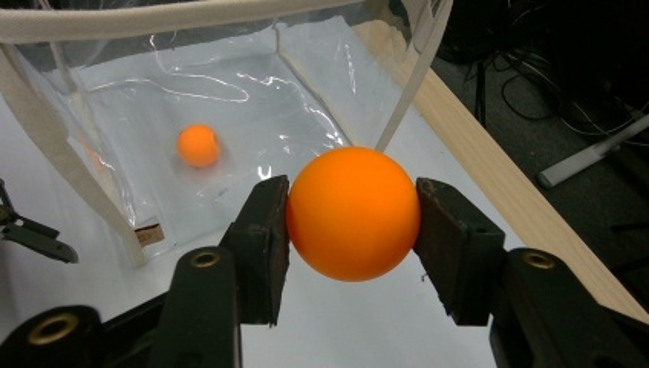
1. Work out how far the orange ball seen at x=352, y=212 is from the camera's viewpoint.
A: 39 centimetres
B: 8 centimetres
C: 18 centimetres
B: 8 centimetres
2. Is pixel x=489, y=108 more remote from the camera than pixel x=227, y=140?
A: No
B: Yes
B: Yes
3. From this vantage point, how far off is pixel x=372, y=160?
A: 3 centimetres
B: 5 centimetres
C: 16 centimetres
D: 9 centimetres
D: 9 centimetres
